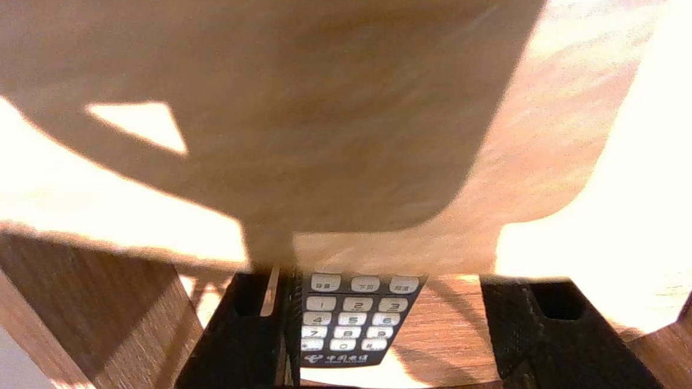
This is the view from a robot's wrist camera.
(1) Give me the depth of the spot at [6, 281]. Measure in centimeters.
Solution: 9.9 cm.
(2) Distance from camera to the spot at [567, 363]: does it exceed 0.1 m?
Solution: No.
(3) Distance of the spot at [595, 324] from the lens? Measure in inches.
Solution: 2.7 in.
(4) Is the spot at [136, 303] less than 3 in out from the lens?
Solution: No.
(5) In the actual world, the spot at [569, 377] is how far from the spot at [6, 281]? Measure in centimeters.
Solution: 13.2 cm.
